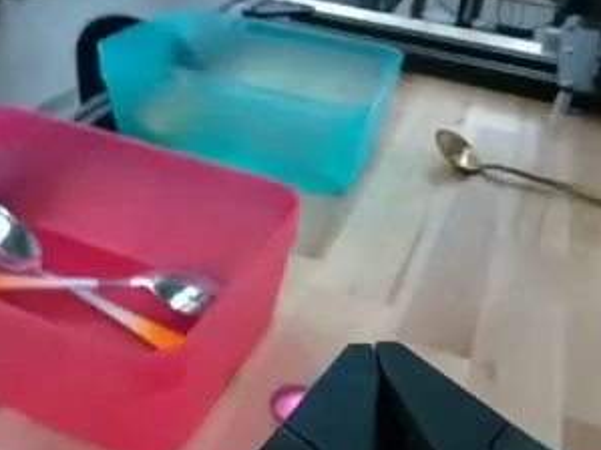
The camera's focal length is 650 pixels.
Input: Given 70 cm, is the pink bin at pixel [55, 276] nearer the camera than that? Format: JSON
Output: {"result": true}
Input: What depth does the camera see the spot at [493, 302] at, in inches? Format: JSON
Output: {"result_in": 13.7}
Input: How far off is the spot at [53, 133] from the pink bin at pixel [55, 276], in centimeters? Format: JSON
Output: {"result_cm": 7.4}
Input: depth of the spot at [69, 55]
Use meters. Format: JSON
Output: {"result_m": 2.897}
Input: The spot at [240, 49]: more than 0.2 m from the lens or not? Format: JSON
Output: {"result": true}
